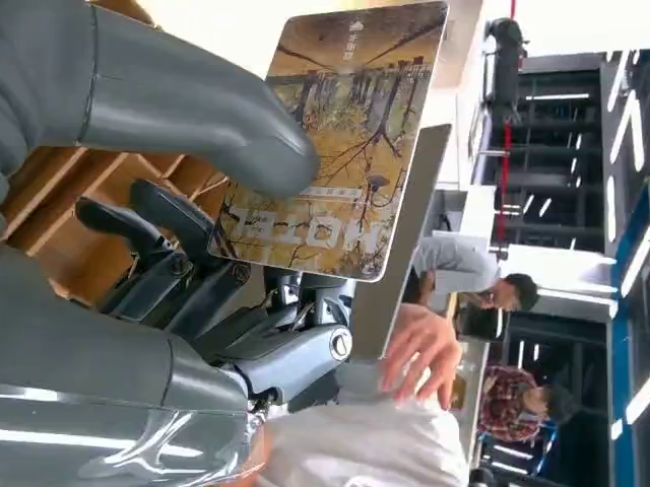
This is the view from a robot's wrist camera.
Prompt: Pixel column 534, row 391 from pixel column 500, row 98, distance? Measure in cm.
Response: roughly 221.9 cm

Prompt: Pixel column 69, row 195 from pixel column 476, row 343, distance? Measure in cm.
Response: roughly 294.6 cm

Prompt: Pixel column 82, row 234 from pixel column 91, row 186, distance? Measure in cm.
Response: roughly 5.6 cm

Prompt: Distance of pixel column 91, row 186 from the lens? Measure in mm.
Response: I'd estimate 279 mm.

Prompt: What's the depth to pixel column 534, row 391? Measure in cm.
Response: Depth: 256.2 cm.

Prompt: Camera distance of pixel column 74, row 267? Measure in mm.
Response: It's roughly 312 mm from the lens.

